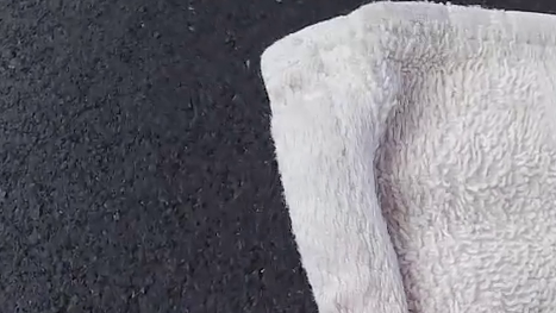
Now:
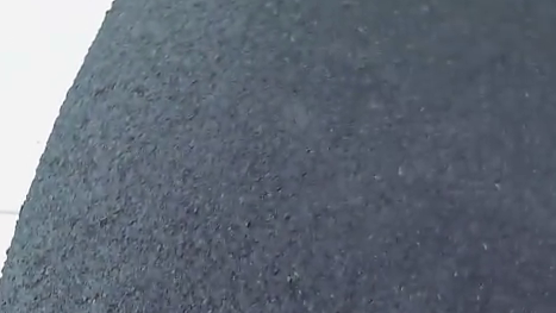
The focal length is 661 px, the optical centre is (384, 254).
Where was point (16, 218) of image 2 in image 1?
out of view
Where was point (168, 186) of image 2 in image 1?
out of view
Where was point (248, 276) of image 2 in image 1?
out of view
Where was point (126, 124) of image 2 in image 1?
out of view
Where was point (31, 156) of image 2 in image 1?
out of view
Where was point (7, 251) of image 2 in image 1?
out of view
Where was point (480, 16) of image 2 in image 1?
out of view
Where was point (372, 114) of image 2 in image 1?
out of view
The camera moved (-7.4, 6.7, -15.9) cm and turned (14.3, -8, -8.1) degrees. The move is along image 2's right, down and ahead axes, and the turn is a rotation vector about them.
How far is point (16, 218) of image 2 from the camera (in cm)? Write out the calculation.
In image 1: out of view, so can't triangulate
Estimated depth ≈ 25.8 cm
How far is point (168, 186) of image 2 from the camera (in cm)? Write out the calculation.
In image 1: out of view, so can't triangulate
Estimated depth ≈ 26.0 cm
